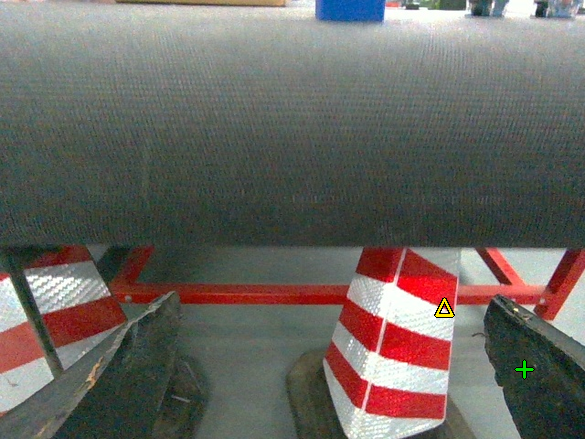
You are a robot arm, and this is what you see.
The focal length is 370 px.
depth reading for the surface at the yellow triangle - 0.599 meters
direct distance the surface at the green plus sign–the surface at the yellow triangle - 0.553 meters
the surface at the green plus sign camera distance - 0.086 meters
